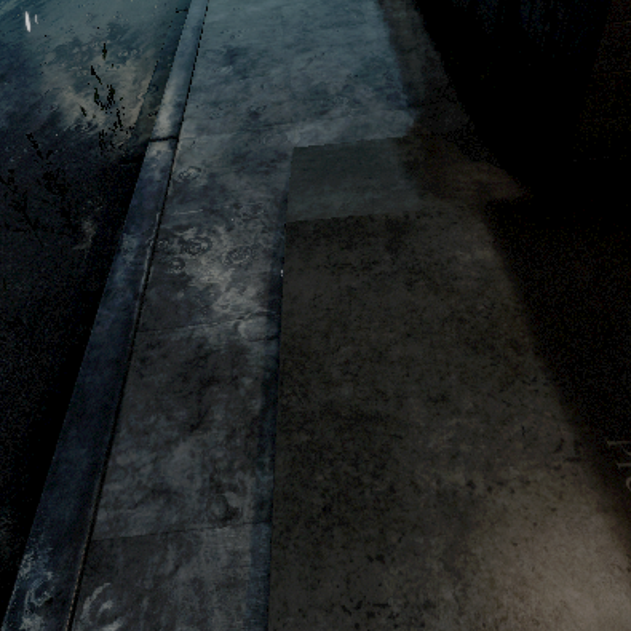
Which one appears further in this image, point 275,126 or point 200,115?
point 200,115

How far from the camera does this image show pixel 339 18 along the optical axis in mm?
7456

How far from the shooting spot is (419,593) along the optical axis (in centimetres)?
216

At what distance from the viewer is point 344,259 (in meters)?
3.51

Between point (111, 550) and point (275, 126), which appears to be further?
point (275, 126)

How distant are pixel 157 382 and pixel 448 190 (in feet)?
8.48

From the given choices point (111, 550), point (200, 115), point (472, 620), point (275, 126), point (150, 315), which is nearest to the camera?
point (472, 620)

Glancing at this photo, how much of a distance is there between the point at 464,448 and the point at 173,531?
1.50 meters

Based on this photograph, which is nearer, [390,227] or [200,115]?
[390,227]

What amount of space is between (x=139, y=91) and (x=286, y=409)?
6.12 metres

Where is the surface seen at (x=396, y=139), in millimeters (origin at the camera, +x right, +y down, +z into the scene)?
(794, -1729, 4912)

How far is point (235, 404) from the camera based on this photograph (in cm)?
310

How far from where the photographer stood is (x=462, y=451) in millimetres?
2530

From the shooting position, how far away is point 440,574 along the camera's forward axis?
7.20 ft

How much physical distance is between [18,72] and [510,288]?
8.76 m

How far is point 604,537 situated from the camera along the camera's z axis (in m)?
2.23

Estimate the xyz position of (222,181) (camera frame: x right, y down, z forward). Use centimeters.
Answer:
(-88, -128, 475)

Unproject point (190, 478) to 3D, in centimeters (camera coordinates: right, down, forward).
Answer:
(-68, 87, 281)

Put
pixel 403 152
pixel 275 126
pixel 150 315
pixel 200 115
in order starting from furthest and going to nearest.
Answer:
pixel 200 115 > pixel 275 126 > pixel 403 152 > pixel 150 315

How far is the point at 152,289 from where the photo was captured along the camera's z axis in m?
3.84

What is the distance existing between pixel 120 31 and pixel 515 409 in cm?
973

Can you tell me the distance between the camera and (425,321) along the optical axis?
3.08 meters

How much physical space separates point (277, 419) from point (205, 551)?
71 cm
